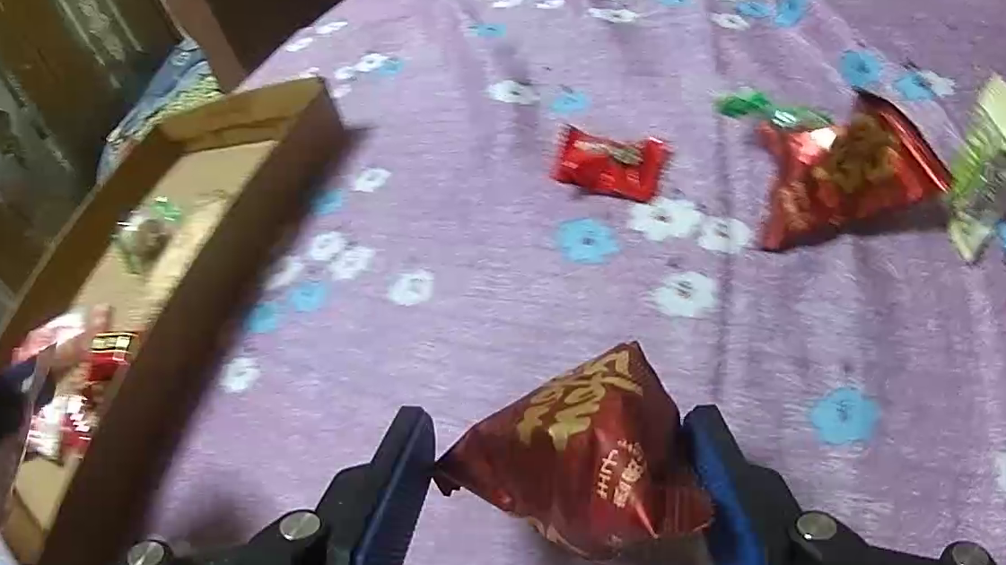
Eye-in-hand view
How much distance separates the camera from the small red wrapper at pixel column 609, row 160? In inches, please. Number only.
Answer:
8.3
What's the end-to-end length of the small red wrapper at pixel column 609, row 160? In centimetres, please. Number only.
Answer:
4.3
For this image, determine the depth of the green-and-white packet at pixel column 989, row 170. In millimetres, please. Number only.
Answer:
127
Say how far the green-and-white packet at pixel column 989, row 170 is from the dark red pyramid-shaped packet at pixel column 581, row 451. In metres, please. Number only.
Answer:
0.146
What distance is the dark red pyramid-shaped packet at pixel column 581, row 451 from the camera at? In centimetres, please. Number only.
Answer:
9.2
